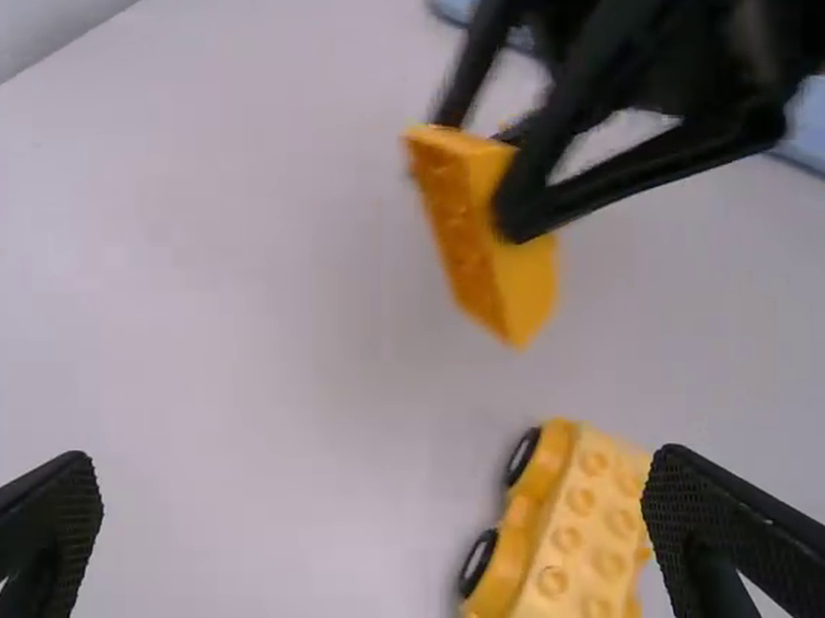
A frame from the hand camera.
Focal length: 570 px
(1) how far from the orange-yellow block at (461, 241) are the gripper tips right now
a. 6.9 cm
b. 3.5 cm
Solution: a.
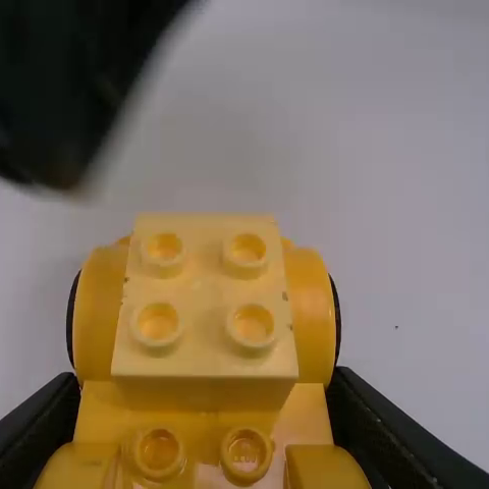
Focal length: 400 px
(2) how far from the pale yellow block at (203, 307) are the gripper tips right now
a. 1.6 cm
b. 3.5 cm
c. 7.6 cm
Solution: b.
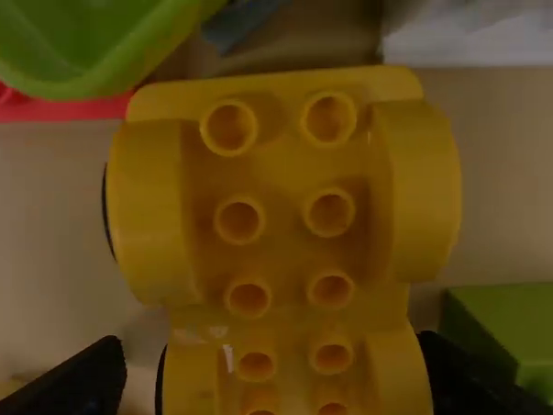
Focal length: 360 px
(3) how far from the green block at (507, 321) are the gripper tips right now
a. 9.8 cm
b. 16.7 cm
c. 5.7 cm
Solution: c.
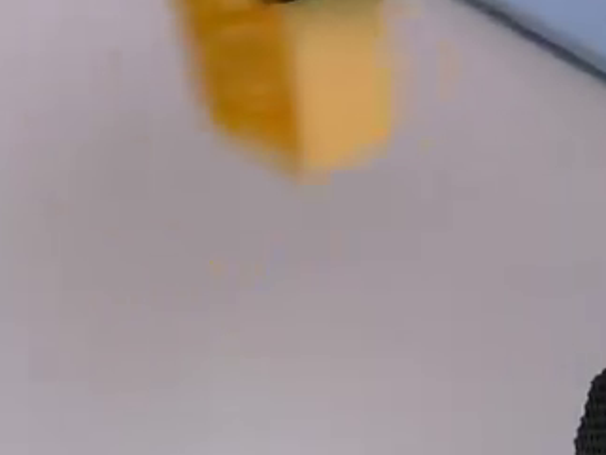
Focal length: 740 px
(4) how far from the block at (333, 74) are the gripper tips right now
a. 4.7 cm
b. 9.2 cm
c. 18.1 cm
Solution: a.
